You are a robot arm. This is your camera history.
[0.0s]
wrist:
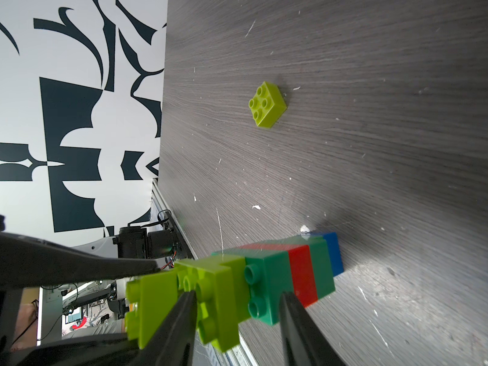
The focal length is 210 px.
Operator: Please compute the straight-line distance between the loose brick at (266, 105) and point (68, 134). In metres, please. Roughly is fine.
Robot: Straight line: 0.66 m.
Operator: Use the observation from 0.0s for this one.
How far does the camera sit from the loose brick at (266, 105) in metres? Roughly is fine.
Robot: The camera is 0.21 m from the loose brick at (266, 105).
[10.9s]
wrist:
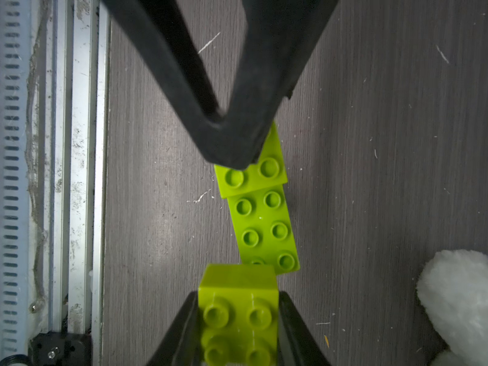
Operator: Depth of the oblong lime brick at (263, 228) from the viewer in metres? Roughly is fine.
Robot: 0.11 m, roughly.
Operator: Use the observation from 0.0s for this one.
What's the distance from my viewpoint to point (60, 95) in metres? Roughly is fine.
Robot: It's 0.56 m away.
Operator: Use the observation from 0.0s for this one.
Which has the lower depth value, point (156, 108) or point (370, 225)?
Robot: Point (370, 225), I think.
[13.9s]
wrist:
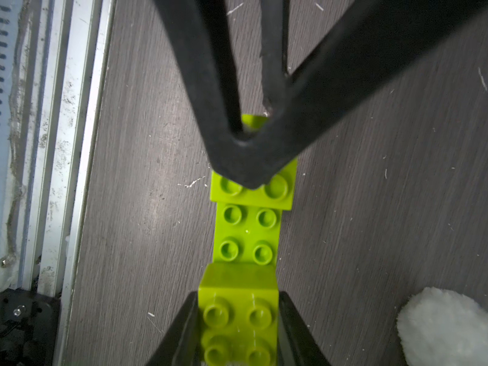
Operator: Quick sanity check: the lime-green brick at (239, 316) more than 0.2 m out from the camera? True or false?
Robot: false
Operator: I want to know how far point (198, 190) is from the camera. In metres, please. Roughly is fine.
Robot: About 0.23 m from the camera.
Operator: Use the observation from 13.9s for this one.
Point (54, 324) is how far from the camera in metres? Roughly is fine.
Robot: 0.24 m or so.
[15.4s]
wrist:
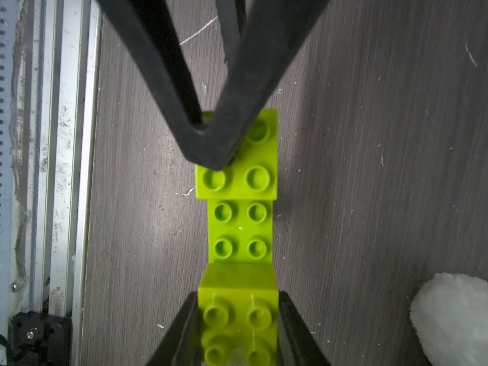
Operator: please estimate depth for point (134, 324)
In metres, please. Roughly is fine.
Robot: 0.24 m, roughly.
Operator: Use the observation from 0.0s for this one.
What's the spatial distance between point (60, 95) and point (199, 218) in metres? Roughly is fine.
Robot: Just about 0.53 m.
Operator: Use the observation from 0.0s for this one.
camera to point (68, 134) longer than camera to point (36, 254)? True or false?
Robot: true
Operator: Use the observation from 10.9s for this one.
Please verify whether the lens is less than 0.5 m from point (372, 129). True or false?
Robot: true
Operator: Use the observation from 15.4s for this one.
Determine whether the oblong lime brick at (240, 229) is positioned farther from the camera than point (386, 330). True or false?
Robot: false
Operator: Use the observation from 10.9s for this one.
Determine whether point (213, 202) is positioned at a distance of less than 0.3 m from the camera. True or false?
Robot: true
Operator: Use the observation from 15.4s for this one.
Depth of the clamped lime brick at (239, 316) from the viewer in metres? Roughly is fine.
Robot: It's roughly 0.08 m from the lens.
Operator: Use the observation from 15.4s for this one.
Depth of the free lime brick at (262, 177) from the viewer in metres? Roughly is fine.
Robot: Roughly 0.08 m from the viewpoint.
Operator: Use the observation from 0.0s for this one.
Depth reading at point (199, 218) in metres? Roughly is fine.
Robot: The depth is 0.42 m.
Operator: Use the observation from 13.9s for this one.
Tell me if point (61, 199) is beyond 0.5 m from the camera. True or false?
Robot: false
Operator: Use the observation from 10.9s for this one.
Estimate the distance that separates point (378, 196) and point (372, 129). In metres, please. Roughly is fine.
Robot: Close to 0.07 m.
